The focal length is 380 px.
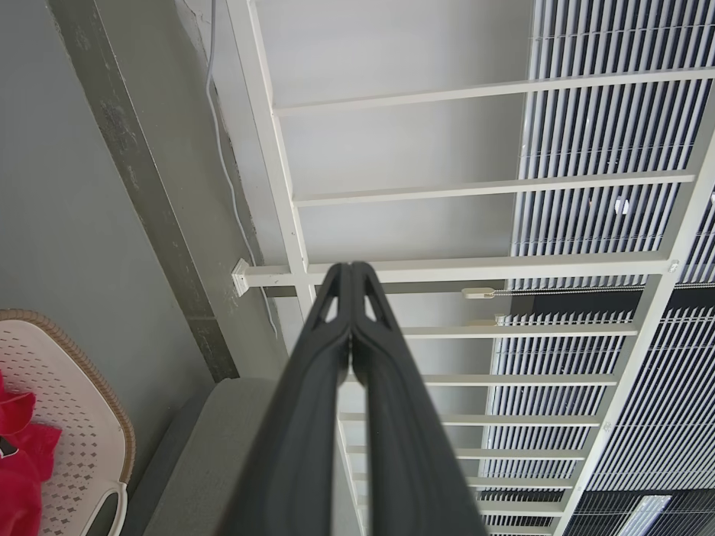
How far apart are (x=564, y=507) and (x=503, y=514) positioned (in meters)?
0.21

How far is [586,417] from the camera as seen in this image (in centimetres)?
115.1

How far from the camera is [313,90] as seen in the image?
88.4 centimetres

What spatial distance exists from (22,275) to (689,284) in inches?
54.79

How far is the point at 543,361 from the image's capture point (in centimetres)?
107.9

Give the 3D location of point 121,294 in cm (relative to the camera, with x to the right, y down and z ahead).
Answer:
(-41.2, 4.6, 62.9)

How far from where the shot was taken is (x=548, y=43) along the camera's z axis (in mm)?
684

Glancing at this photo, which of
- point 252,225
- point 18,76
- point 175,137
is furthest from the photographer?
point 252,225

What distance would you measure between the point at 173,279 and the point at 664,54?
1.02 metres

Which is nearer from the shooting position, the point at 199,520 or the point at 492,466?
the point at 199,520

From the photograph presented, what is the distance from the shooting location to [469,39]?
2.643 ft

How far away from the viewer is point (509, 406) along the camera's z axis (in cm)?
118.5

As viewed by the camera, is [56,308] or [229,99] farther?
[229,99]

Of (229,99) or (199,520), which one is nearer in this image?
(199,520)

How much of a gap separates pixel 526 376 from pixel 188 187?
3.303 ft

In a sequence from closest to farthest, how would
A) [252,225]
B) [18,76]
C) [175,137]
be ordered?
[18,76] < [175,137] < [252,225]

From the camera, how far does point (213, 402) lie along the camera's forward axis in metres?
0.70

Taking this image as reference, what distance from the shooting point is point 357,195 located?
78.1cm

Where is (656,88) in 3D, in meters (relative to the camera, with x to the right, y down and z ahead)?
(0.546, -0.327, 0.679)

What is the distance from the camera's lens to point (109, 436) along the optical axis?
45.4cm

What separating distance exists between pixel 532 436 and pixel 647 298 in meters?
0.60

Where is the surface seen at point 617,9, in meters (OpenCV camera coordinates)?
(0.447, -0.444, 0.626)

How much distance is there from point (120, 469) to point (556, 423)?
3.800 ft
